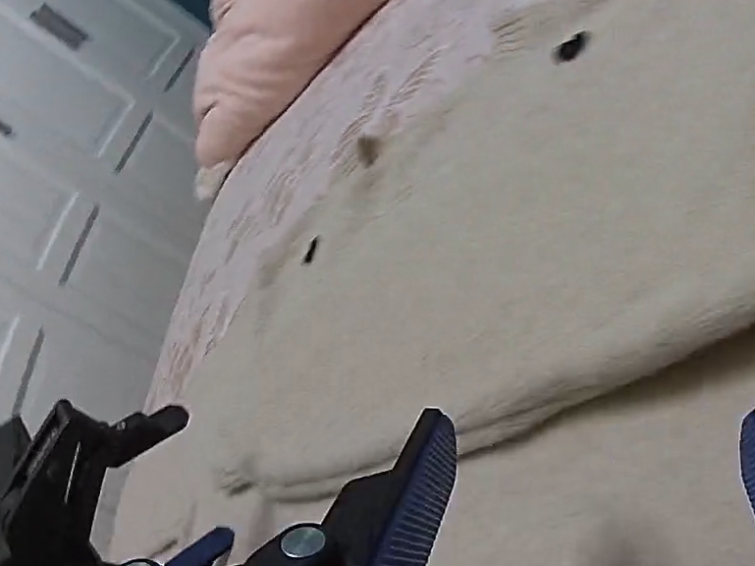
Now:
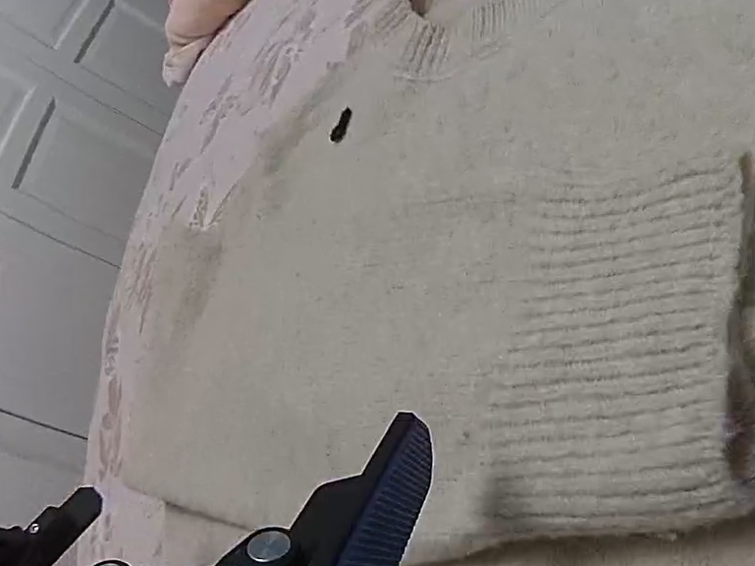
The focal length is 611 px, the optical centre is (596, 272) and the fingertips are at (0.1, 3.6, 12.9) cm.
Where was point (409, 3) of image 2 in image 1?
[361, 152]
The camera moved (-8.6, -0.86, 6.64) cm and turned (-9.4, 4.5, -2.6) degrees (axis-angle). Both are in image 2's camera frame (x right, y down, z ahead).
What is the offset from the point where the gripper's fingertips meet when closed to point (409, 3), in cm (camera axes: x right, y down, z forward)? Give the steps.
In image 1: (361, 152)
Lens distortion: large, but it mostly cancels out here
Corrected for the turn = (361, 152) rotated by (9.4, -4.5, 2.6) degrees = (299, 24)
Disparity in x = 299 − 409 = -110 px
Pixels from centre = 299 − 596 = -297 px
Depth = (focal length × move right − pixels from centre × move ahead) / disparity = (611 × (-8.6) − (-297) × 6.64) / (-110) = (-5254.6 − (-1972.08)) / (-110) = -3282.52 / (-110) = 29.8 cm
Right of the camera ≈ -10.2 cm
Down from the camera ≈ -14.6 cm
From the fingertips = (right, down, depth) − fingertips = (-10.2, -14.6, 29.8) − (0.1, 3.6, 12.9) = (-10.3, -18.2, 16.9) cm
Between the fingers? no
